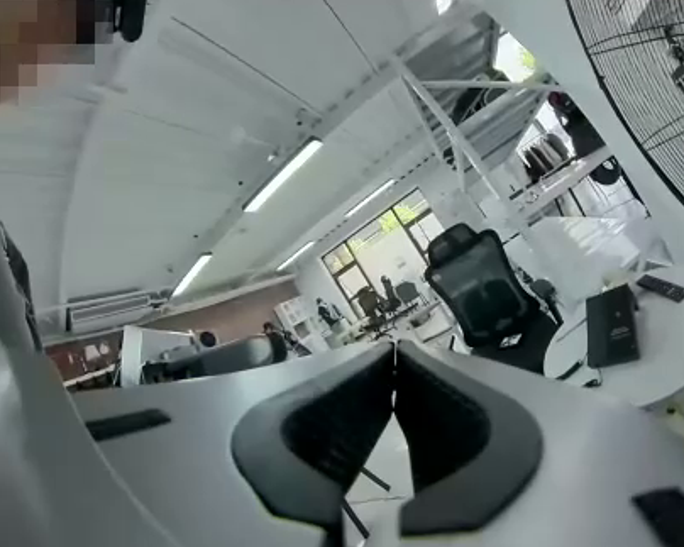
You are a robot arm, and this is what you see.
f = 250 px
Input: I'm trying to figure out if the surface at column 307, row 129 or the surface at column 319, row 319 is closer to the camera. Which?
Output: The surface at column 307, row 129.
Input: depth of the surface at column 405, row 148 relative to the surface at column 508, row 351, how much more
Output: It's 2.73 m deeper.
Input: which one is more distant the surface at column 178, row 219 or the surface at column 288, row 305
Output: The surface at column 288, row 305 sits farther back.
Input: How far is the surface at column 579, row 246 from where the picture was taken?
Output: About 1.05 m.
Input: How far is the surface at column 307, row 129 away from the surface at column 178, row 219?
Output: Roughly 1.95 m.
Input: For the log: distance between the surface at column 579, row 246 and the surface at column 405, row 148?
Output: Just about 3.47 m.
